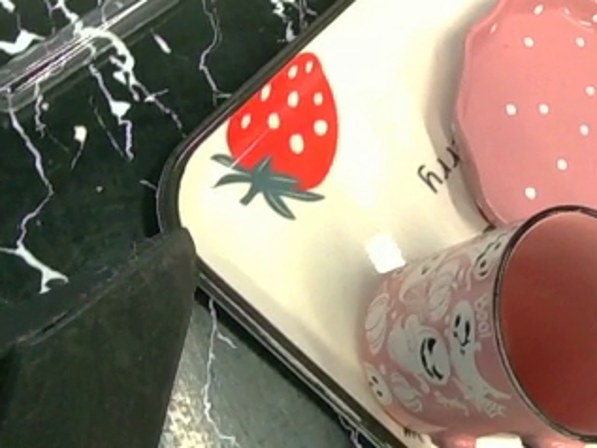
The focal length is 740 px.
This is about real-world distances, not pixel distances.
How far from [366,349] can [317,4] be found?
0.612 feet

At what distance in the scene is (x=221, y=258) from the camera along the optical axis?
0.340 meters

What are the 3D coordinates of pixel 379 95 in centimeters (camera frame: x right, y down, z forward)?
(4.4, -7.0, 39.5)

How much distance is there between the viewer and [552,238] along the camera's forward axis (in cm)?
28.2

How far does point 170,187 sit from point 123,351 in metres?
0.218

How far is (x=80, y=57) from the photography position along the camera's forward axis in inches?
13.64

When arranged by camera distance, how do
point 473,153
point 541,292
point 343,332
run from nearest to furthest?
point 541,292, point 343,332, point 473,153

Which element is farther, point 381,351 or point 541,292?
point 381,351

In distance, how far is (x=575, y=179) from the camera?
16.48 inches

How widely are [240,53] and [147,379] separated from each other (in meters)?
0.270

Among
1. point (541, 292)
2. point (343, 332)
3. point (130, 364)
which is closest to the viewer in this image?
point (130, 364)

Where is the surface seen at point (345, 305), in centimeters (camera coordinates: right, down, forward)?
(2.3, 3.9, 36.0)

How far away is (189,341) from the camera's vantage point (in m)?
0.336

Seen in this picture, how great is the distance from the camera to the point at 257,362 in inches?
13.56

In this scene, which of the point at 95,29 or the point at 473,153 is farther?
the point at 473,153

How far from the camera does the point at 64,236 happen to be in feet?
1.076

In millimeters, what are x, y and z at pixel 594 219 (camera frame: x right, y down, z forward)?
(116, -1, 275)

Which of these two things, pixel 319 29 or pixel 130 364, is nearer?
pixel 130 364

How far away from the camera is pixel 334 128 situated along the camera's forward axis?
38.0 cm

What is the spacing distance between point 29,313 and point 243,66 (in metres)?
0.283

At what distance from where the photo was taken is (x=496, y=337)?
0.250 m

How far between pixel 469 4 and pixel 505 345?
25.6 centimetres

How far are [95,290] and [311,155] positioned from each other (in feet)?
0.869
